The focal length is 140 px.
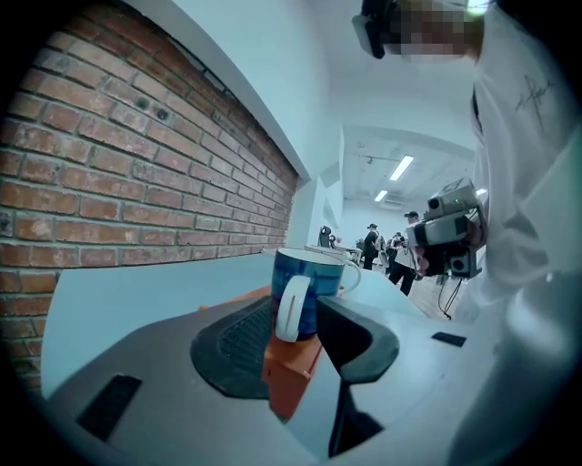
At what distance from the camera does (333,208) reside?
2693 mm

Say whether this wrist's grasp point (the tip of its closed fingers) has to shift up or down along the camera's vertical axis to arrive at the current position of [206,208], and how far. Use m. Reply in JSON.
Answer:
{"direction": "up", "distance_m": 0.140}

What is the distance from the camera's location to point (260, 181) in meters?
0.723

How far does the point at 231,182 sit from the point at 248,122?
30.9 cm

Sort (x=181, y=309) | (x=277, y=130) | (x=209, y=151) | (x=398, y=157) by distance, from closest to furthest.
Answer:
(x=181, y=309)
(x=209, y=151)
(x=277, y=130)
(x=398, y=157)

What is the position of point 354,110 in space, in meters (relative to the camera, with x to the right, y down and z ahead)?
(0.655, -1.314, 1.119)

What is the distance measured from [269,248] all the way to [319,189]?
70.1 centimetres

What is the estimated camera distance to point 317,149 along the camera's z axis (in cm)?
111.8

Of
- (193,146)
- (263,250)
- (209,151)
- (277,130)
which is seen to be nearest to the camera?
(193,146)

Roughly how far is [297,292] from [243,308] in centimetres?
4.0

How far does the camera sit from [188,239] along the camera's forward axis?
1.331ft

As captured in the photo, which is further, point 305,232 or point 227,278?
point 305,232

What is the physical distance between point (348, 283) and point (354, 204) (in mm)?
4895

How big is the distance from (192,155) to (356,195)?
5.111 m

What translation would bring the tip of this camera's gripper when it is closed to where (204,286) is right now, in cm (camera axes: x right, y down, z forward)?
(-23.8, 8.6, 19.6)

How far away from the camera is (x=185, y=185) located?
0.362 meters

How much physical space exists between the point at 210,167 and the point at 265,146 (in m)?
0.387

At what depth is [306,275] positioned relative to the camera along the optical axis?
108mm

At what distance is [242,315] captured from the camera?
6.7cm

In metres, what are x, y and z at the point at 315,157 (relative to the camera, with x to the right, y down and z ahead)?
(0.186, -0.644, 1.080)

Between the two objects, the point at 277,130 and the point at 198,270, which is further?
the point at 277,130

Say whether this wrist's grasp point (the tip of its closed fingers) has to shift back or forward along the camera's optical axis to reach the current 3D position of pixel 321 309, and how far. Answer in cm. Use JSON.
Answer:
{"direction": "back", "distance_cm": 2.1}

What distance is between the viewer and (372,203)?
14.486 feet

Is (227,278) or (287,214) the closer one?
(227,278)

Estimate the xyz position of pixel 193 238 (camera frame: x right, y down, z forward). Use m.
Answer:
(-0.351, 0.020, 0.421)

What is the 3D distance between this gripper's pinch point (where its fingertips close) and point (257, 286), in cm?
32.1

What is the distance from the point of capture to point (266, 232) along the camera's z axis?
881mm
